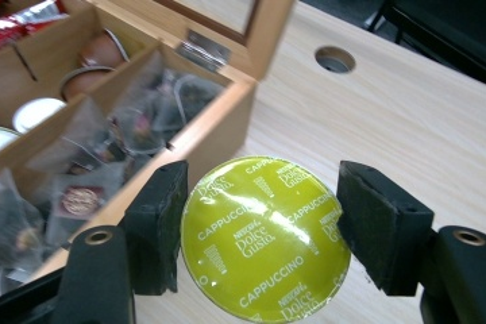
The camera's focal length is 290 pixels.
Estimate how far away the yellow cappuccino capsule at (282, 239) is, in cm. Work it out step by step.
True size ≈ 4.3 cm
Edge pixels: (182, 239), (342, 239)
Apparent size = 342 − 182 = 160 px
Depth = focal length × true size ÷ apparent size = 290 × 4.3 ÷ 160 = 7.8 cm
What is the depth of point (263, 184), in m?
0.085
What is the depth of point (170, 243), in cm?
7.3
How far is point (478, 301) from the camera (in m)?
0.047
